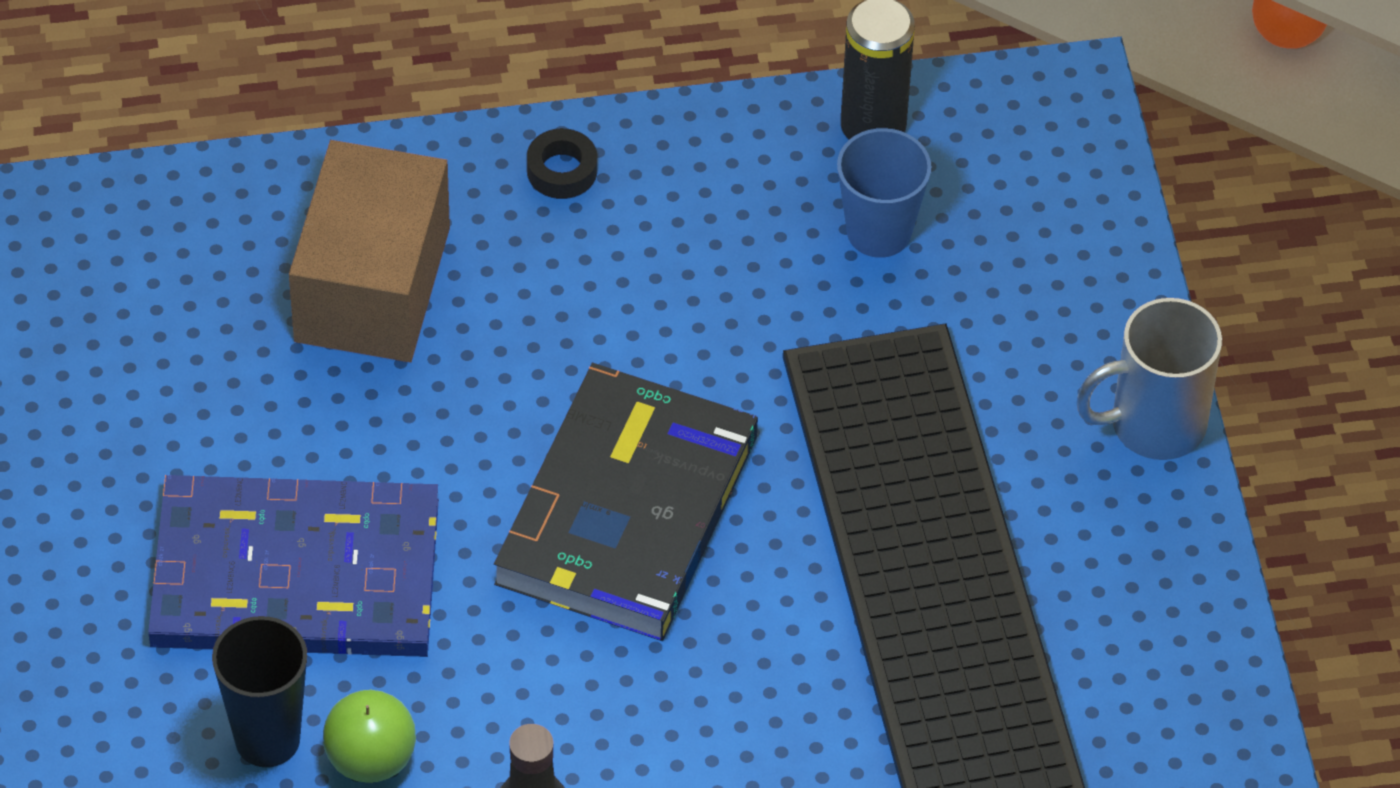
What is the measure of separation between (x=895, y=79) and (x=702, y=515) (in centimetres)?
40.5

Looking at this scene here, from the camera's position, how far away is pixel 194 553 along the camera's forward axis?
3.884 meters

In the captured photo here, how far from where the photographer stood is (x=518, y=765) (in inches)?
139.77

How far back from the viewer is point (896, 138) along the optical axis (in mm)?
4045

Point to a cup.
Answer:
(262, 687)

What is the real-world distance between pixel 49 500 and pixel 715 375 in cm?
51.9

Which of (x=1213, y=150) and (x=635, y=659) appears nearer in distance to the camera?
(x=635, y=659)

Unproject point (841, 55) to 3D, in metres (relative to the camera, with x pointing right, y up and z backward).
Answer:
(0.147, 0.351, -5.387)

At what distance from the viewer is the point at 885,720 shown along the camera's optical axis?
150.39 inches

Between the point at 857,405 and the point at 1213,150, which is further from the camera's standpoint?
the point at 1213,150

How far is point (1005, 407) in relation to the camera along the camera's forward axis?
13.117 ft

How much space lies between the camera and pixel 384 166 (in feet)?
13.150

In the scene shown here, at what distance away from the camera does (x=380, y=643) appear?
3.846m

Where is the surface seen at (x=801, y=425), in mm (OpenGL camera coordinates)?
(78, -24, -3981)

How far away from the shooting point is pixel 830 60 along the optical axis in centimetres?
538.3

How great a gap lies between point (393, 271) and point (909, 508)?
0.431m

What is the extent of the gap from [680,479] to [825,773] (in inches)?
10.37
